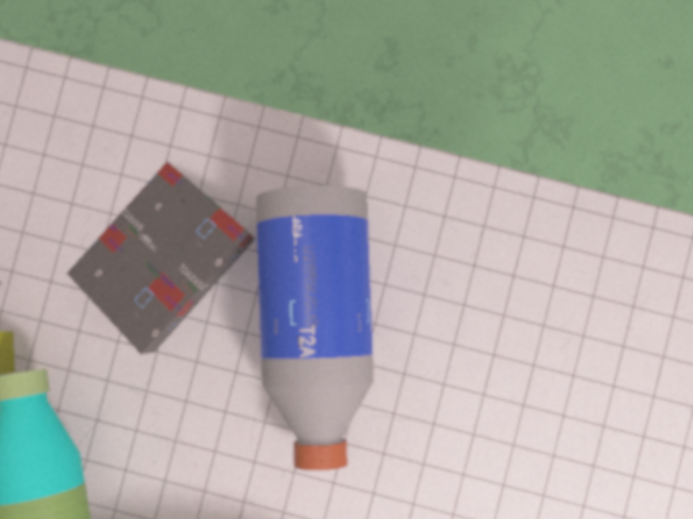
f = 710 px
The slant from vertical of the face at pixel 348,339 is 55°.
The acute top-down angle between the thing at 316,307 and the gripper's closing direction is 87°.
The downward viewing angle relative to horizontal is 84°.
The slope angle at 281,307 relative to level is 34°.
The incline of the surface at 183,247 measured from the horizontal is 23°.
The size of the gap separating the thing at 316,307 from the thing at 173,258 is 0.4cm.
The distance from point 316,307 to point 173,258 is 9.7cm.
